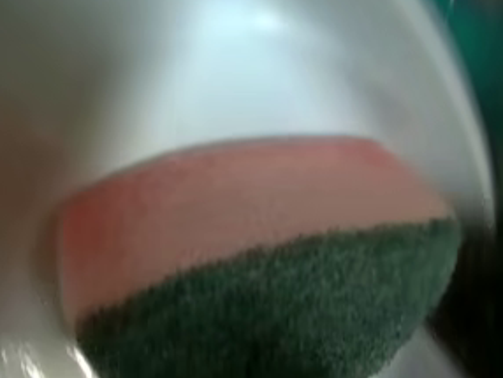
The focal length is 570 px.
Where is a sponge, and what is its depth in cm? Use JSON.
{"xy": [255, 282], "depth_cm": 7.9}
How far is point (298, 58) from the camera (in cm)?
9.1
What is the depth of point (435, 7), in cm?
10.1
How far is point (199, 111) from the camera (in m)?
0.09
